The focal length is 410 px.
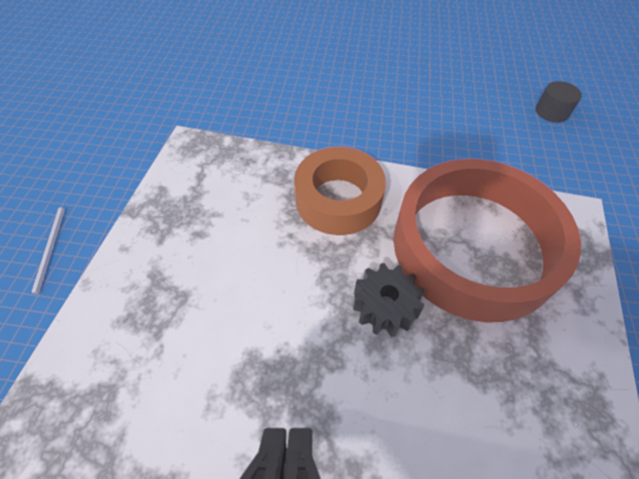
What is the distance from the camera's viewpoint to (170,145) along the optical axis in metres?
0.28

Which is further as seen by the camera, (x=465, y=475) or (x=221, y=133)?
(x=221, y=133)

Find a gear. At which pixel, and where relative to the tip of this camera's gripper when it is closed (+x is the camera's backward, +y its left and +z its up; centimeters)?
[391,289], offset (-5.6, -4.9, 5.0)

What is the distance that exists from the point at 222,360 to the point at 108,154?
0.549 ft

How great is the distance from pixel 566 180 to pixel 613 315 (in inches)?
3.68

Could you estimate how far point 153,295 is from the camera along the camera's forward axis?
21.6 centimetres

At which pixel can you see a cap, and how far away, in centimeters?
[558,101], 28.1 centimeters

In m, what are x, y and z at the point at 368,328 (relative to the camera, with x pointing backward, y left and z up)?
(-0.207, -0.025, -0.045)

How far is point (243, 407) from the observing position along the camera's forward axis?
186 millimetres

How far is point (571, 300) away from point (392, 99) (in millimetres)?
182

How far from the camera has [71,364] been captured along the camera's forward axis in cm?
19.6

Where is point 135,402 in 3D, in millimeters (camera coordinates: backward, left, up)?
(-187, 84, -74)

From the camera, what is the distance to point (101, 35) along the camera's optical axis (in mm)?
352

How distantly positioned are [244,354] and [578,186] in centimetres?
22.9

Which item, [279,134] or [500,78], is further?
[500,78]

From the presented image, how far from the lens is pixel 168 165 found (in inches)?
10.54

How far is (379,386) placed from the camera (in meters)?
0.19

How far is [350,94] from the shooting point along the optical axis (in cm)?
31.0

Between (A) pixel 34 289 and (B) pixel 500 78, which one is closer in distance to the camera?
(A) pixel 34 289
